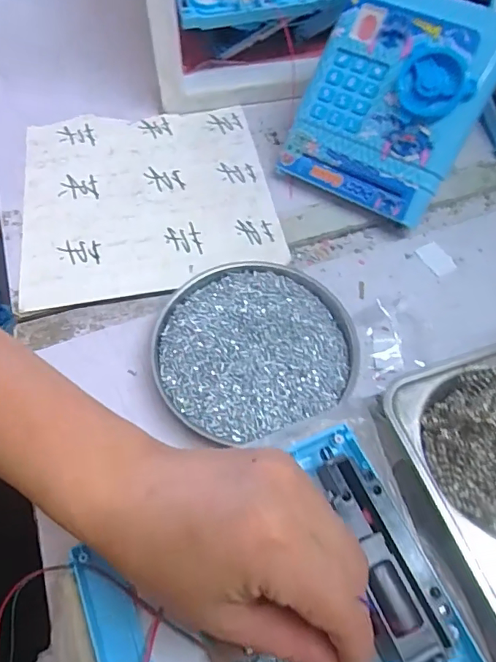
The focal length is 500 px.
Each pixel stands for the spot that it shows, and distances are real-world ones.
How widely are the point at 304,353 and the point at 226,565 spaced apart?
0.573ft

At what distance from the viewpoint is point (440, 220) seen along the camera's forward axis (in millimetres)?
425

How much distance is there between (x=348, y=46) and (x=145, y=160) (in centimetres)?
19.7

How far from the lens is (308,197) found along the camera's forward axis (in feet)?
1.402

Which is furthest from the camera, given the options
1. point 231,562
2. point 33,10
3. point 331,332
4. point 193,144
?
point 33,10

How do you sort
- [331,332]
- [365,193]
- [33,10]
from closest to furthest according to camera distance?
[331,332]
[365,193]
[33,10]

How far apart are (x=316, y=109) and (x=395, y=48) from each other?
0.072m

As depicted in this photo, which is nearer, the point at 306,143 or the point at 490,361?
the point at 490,361

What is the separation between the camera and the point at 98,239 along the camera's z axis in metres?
0.398

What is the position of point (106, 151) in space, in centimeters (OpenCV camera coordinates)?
(-13.3, -16.9, 45.3)

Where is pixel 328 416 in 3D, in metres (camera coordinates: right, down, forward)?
(0.047, 0.050, 0.298)

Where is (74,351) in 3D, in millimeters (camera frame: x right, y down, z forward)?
(-127, 14, 359)

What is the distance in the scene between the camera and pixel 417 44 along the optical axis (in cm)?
36.9

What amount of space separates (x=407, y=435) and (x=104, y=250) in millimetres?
263

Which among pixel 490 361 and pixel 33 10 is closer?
pixel 490 361

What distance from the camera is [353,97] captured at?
0.397 metres

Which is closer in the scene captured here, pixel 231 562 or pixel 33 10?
pixel 231 562

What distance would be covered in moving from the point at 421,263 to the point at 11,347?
0.309 metres

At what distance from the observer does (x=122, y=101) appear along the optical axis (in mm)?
493

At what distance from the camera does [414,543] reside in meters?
0.261

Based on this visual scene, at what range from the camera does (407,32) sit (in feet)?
1.227

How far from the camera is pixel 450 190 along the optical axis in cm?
44.0

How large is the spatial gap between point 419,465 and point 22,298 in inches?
11.61
